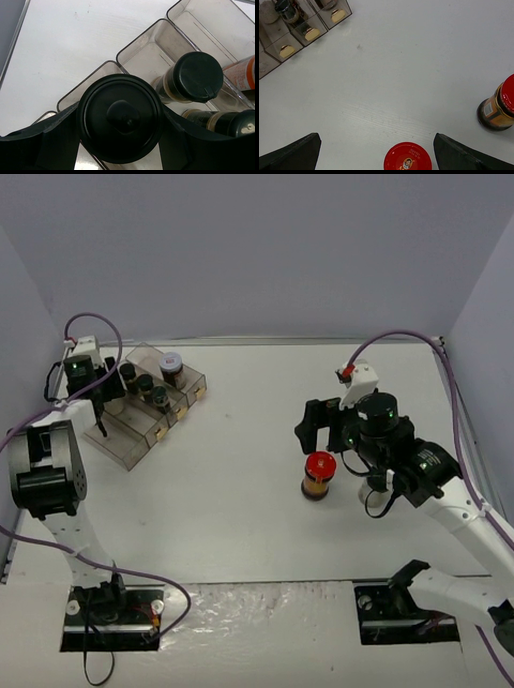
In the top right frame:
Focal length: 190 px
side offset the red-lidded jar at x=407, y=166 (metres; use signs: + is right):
0.043
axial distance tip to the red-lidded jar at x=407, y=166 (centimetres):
3.0
